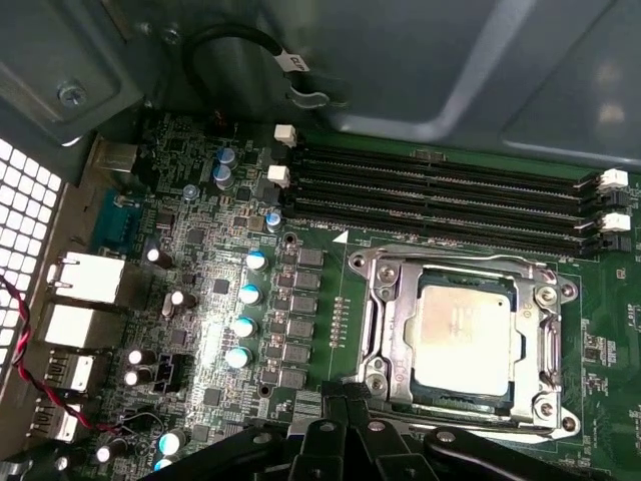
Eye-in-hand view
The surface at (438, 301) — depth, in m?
Roughly 0.168 meters from the viewpoint.
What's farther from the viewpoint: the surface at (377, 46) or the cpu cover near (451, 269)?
The cpu cover near (451, 269) sits farther back.
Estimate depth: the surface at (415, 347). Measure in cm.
The surface at (415, 347) sits about 16.3 centimeters away.
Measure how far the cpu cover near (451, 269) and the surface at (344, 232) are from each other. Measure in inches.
Best guess: 2.0 inches.
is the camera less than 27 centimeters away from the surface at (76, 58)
Yes
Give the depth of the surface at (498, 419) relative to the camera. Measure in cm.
Around 16.0 centimeters.
